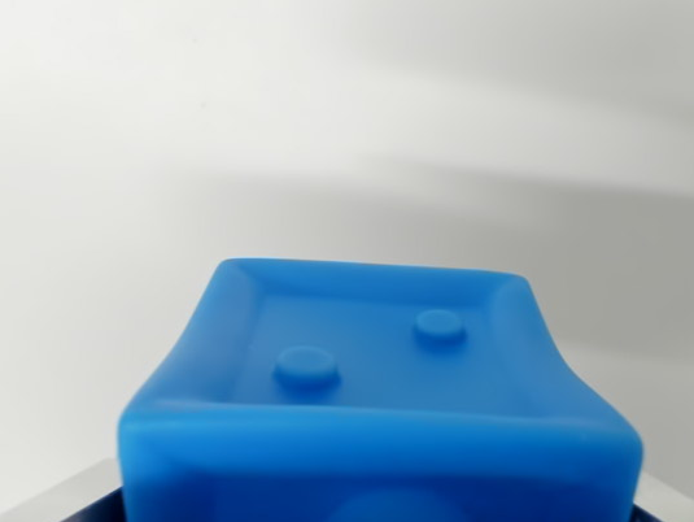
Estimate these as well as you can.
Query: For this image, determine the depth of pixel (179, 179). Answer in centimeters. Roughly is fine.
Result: About 23 cm from the camera.
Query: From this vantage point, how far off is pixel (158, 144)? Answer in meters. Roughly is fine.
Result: Around 0.22 m.
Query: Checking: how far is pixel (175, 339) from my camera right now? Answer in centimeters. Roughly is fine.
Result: 24 cm from the camera.
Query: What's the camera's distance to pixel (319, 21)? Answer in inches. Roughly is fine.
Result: Around 8 in.
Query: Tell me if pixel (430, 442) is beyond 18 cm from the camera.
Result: No.
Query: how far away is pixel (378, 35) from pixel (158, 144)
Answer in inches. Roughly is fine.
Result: About 3 in, straight-line.
